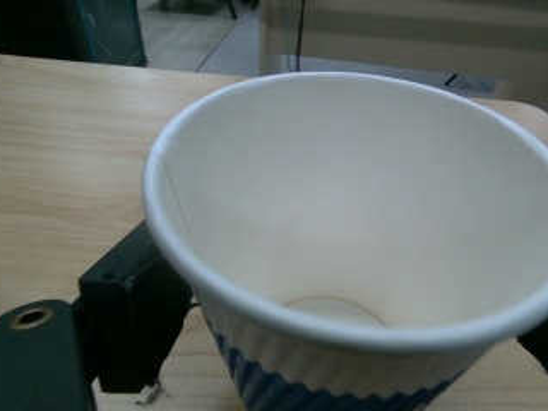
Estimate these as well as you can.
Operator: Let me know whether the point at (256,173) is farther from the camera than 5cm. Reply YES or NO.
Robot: YES
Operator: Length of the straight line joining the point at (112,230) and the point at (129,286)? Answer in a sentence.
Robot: The straight-line distance between the point at (112,230) and the point at (129,286) is 13.1cm.
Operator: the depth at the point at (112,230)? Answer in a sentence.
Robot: In camera coordinates, the point at (112,230) has a depth of 18.4cm.
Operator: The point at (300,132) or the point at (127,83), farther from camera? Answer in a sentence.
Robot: In this photo, of the point at (300,132) and the point at (127,83), the more distant one is the point at (127,83).
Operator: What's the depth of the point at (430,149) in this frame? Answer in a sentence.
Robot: The point at (430,149) sits 8.0cm from the camera.
